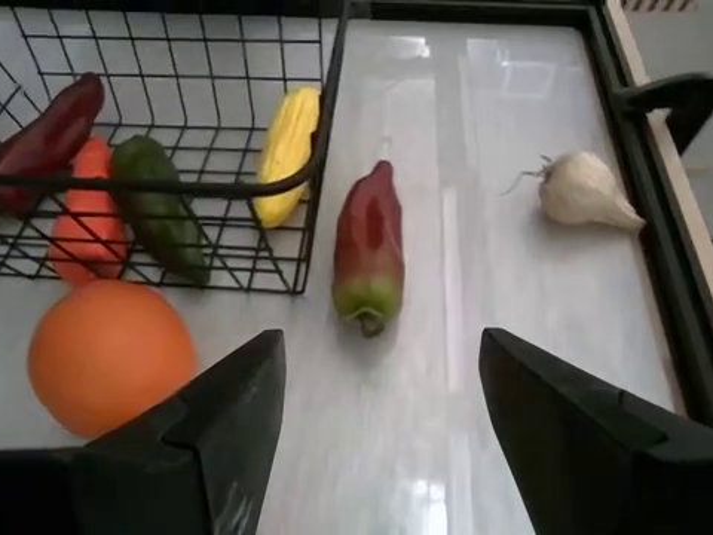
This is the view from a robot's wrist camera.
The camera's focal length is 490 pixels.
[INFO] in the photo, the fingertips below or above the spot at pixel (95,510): above
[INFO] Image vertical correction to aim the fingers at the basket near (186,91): up
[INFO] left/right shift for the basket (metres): left: 0.14
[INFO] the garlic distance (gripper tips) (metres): 0.24
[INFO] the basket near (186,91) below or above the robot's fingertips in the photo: above
